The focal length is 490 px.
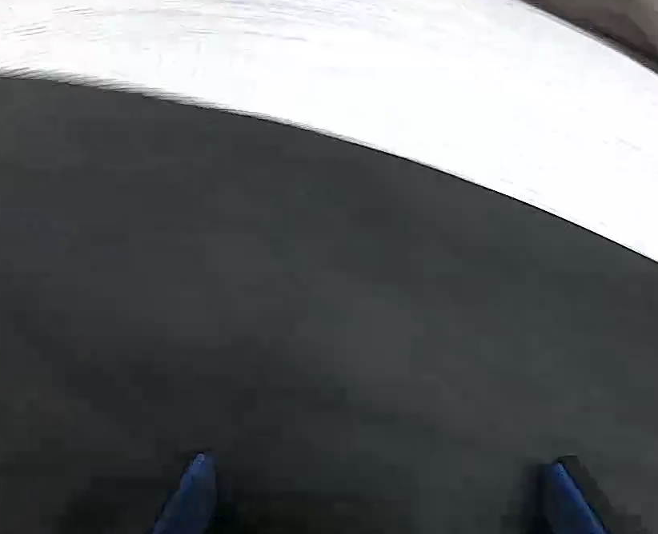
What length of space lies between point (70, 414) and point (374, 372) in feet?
0.27

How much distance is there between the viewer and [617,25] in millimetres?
479

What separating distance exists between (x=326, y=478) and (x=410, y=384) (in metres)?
0.03

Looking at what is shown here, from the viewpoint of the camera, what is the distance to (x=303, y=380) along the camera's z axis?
0.12 metres

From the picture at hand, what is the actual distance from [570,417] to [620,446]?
19mm

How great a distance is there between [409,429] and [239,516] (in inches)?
1.88

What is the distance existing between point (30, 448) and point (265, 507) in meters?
0.07

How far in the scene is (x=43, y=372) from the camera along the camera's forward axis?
4.66 inches

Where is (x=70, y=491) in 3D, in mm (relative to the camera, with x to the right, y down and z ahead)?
(-66, 53, 101)

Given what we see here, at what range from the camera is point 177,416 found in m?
0.12

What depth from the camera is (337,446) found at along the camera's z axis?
115 mm

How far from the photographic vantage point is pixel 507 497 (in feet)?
0.36

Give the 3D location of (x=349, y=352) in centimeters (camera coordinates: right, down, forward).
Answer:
(0.5, 2.3, 13.1)

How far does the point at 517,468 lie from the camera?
11.4cm

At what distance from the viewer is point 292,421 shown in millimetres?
118

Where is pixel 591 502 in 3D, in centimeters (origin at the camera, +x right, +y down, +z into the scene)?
(5.5, 4.8, 8.4)

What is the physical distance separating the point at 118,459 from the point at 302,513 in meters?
0.05

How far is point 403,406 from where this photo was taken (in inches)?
4.83
